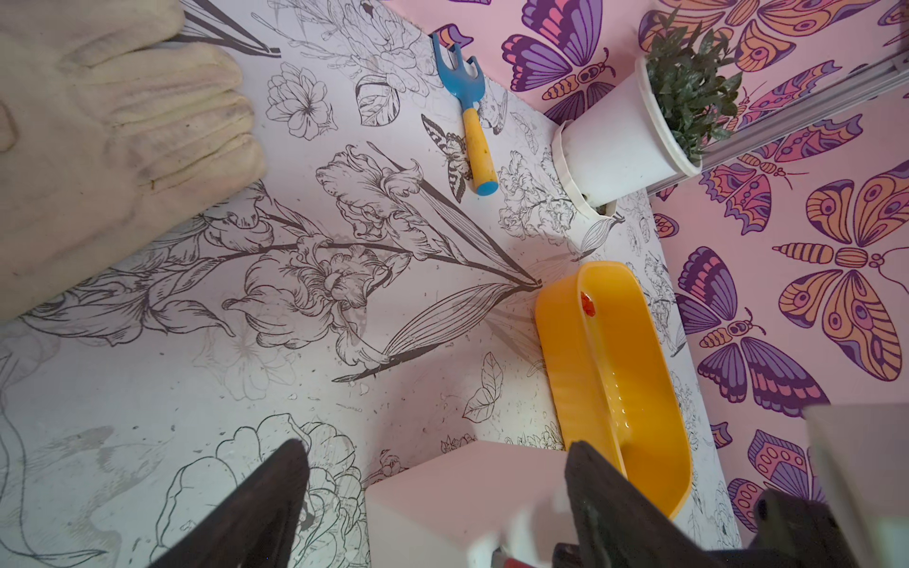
Q: State whether the yellow tray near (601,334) appears left or right of the gripper.
A: Horizontally, the yellow tray is offset from the gripper to the right.
Q: What left/right and up/down correction puts the yellow handle dead ahead of the jaws? [millimeters]
A: The in-plane displacement between the gripper axis and the yellow handle amounts to 44 millimetres right and 49 millimetres up.
Q: Under 100 millimetres from my fingertips to the cream fabric glove? Reply YES or NO.
A: NO
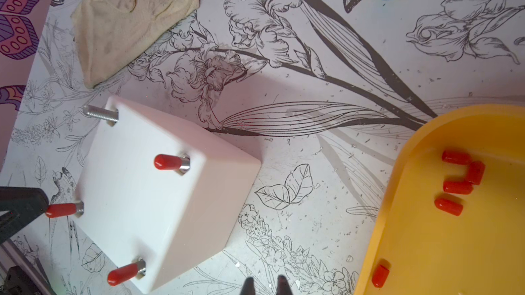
Q: State whether the white box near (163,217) appears left or right of the gripper.
A: Horizontally, the white box is offset from the gripper to the left.
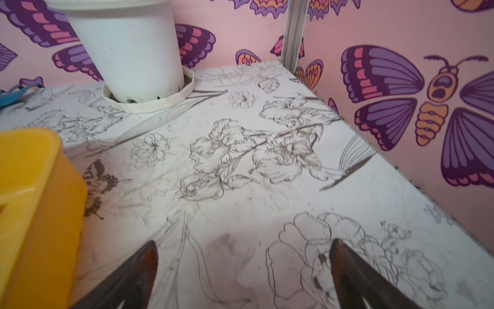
Q: State whether the yellow plastic tray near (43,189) appears left or right of the gripper.
A: Horizontally, the yellow plastic tray is offset from the gripper to the left.
